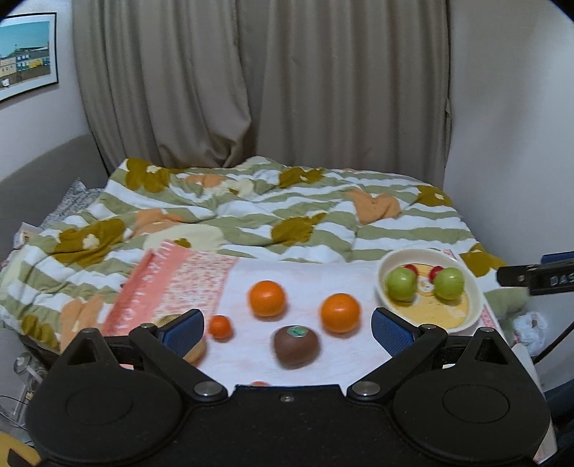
So which is further, the point at x=224, y=273 or the point at x=337, y=38? Answer in JSON. -> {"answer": "point at x=337, y=38"}
camera to the point at x=324, y=394 distance pls
Measure in inches. Answer in JSON. -> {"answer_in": 2.4}
distance from the point at x=324, y=394 to the point at x=337, y=38, in inches? Answer in JSON. -> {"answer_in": 58.9}
